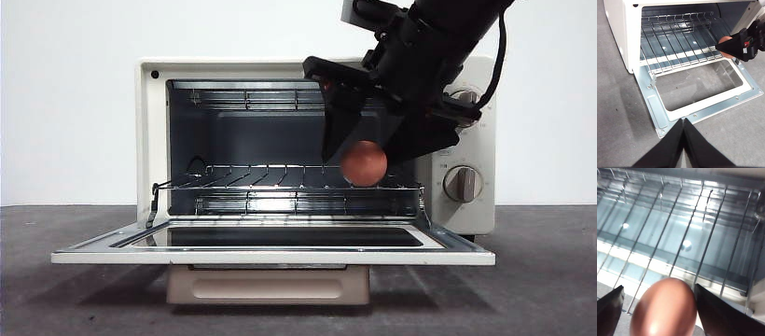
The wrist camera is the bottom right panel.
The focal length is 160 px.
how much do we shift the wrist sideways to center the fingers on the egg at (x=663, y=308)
0.002 m right
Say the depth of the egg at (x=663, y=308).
Approximately 0.095 m
